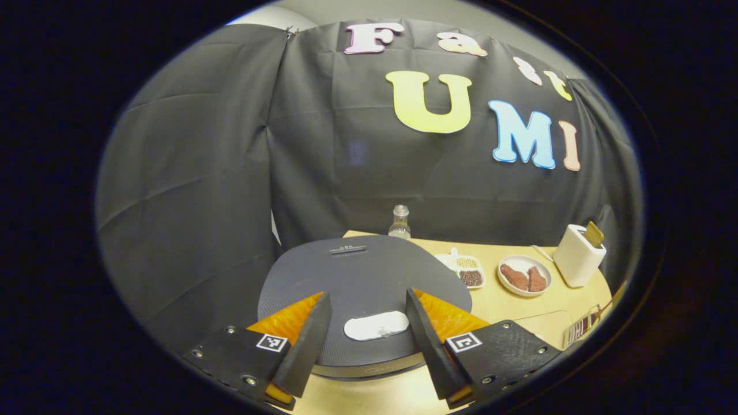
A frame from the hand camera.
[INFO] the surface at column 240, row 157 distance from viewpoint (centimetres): 58
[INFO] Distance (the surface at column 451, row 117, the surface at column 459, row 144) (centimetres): 12
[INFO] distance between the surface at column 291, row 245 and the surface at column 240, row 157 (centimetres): 58
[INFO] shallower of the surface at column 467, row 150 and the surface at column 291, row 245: surface at column 467, row 150
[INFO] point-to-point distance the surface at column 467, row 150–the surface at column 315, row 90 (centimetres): 68
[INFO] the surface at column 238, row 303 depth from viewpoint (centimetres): 56
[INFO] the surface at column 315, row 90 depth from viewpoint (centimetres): 61
